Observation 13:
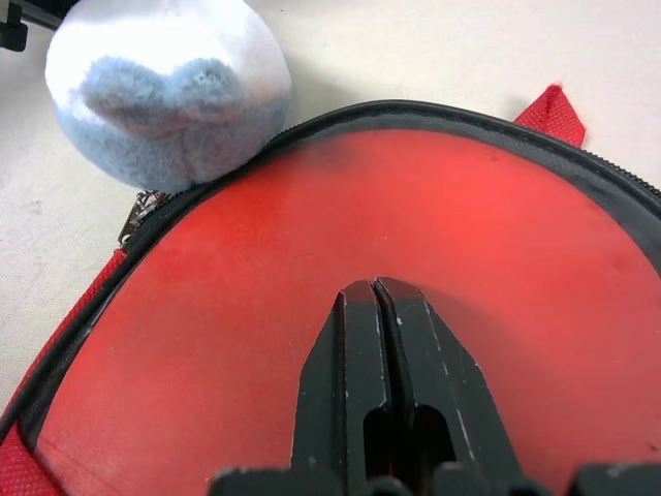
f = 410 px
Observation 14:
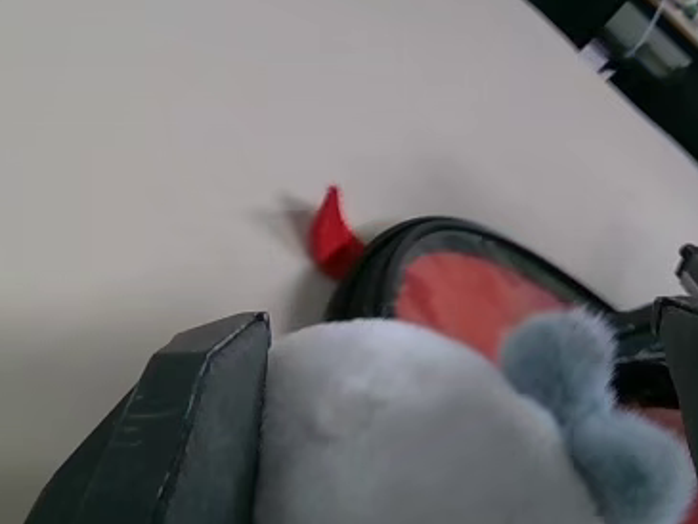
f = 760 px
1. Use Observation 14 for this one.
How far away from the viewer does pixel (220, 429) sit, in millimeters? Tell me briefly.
Around 83 mm.
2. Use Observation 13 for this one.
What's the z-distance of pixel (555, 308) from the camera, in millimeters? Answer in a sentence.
The camera is 95 mm from pixel (555, 308).
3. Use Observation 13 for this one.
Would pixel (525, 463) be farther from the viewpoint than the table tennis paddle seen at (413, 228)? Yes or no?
no
